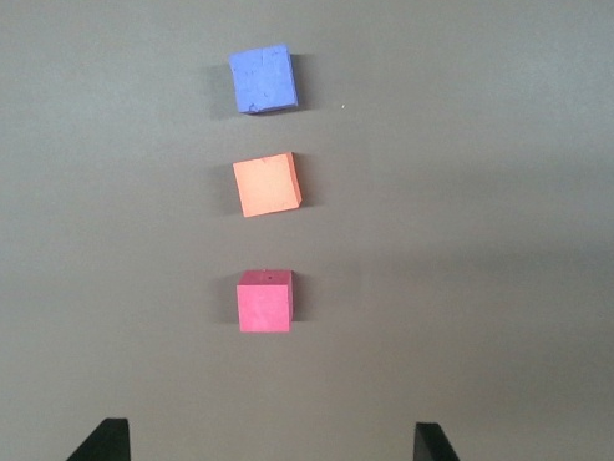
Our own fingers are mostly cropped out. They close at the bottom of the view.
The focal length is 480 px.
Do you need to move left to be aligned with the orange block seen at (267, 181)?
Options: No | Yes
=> Yes
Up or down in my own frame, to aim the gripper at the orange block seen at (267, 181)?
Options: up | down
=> up
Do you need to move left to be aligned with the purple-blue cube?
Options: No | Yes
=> Yes
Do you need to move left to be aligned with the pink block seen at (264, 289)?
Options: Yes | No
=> Yes
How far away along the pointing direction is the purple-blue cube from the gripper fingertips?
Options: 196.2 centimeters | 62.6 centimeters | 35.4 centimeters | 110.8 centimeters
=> 35.4 centimeters
